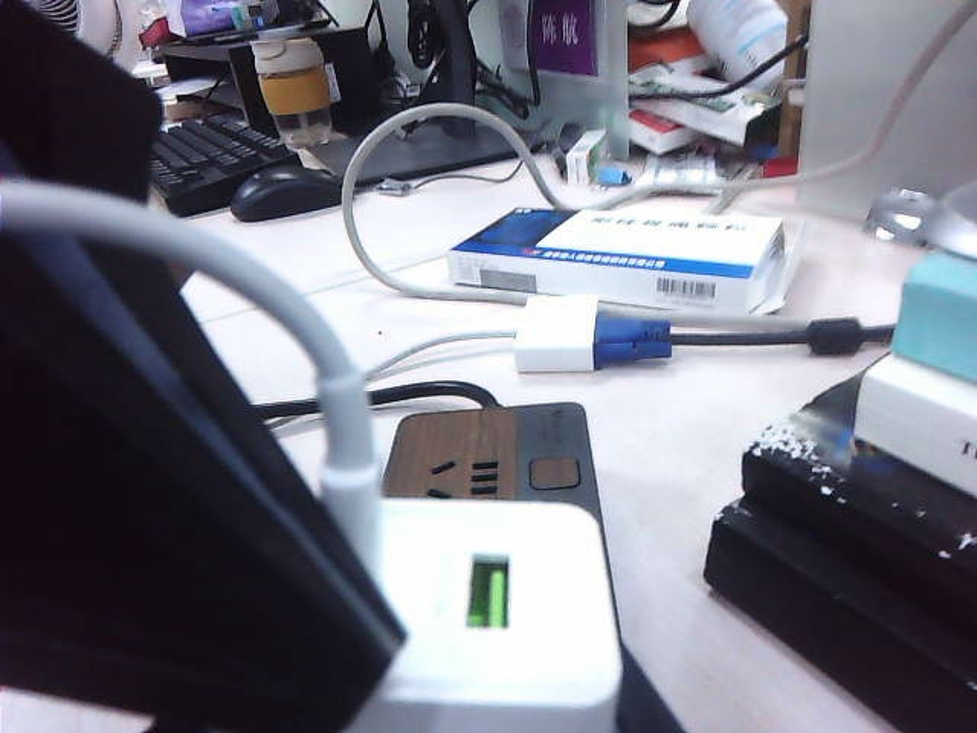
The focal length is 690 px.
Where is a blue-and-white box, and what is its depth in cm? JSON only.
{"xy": [660, 260], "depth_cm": 39.6}
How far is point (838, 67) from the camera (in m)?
0.453
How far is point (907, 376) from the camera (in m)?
0.182
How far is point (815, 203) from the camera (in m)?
0.504
